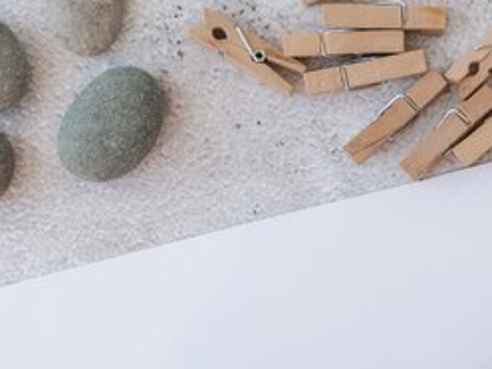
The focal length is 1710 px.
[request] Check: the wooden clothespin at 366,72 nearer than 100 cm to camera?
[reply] yes
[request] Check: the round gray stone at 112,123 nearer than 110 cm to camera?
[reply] yes
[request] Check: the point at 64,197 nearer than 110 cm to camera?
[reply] yes
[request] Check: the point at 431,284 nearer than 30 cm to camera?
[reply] no
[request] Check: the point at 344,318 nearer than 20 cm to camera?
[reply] no
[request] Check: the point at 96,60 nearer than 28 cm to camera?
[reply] no
